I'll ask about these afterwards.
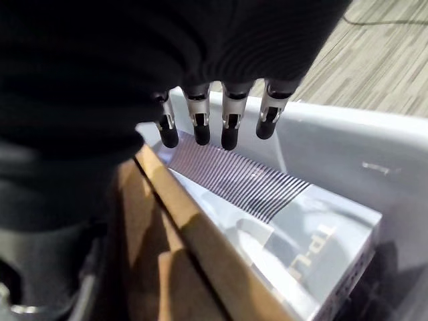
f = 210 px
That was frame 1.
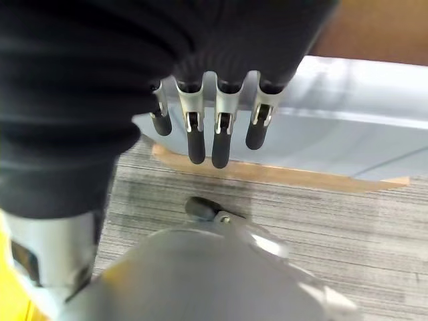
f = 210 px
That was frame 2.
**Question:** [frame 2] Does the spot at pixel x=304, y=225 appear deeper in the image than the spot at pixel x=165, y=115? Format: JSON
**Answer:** {"answer": true}

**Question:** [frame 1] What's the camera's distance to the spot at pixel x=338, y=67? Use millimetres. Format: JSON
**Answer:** {"answer_mm": 865}

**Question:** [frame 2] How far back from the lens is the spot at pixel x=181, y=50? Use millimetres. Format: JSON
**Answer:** {"answer_mm": 66}

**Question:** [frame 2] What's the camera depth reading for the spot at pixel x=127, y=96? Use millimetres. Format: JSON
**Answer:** {"answer_mm": 60}

